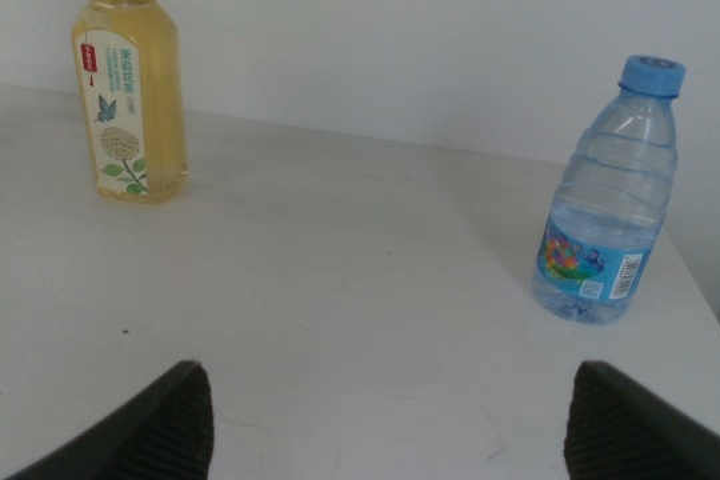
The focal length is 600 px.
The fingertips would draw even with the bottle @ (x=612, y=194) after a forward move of 0.24 meters.
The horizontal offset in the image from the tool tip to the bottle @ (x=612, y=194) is 0.14 meters right.
